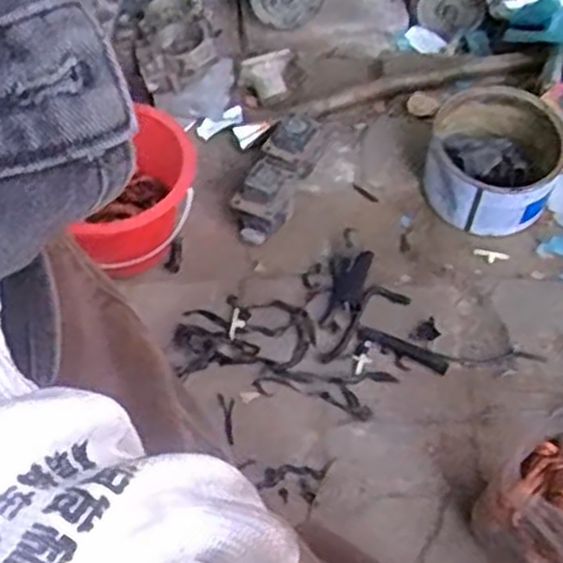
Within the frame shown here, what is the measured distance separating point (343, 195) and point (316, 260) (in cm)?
11.0

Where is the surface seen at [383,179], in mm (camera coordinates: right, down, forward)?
(126, -126, 991)

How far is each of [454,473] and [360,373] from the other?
13.9 centimetres

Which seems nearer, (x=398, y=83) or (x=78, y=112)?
(x=78, y=112)

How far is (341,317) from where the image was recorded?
2.873 feet

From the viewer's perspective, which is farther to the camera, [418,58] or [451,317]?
[418,58]

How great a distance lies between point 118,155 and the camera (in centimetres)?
23.1

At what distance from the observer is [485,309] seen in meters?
0.897

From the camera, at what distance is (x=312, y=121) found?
3.192 feet

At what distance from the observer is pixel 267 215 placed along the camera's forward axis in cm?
91.9

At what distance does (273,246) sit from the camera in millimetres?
930

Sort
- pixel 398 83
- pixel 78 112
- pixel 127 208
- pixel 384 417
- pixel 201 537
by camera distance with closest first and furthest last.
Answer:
1. pixel 201 537
2. pixel 78 112
3. pixel 384 417
4. pixel 127 208
5. pixel 398 83

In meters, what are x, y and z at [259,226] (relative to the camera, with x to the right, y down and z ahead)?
(-0.025, -0.064, 0.926)

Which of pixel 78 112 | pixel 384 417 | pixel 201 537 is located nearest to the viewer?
pixel 201 537

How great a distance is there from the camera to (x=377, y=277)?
2.986 feet

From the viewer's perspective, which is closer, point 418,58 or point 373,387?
point 373,387

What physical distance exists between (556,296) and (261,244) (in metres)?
0.345

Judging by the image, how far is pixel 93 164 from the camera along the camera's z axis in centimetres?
22.6

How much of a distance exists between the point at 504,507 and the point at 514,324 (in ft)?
0.890

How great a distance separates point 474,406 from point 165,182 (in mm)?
417

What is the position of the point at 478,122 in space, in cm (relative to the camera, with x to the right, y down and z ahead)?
(24.7, -19.9, 100.3)

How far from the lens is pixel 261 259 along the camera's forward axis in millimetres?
925

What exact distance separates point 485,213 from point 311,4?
14.22 inches
